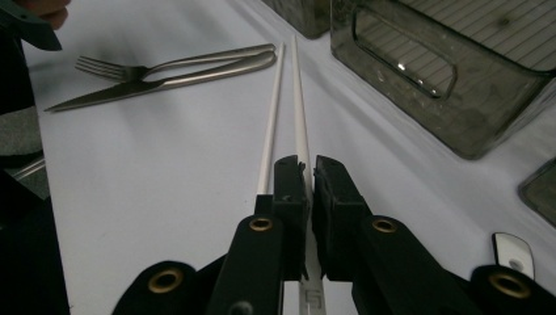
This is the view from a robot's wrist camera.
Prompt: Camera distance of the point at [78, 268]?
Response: About 0.196 metres.

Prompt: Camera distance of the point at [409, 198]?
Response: About 0.180 metres.

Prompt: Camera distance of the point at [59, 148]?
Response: About 0.258 metres.

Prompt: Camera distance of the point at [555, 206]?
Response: About 0.151 metres.

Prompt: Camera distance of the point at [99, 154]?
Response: About 0.247 metres.

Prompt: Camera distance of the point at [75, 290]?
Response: About 0.188 metres.

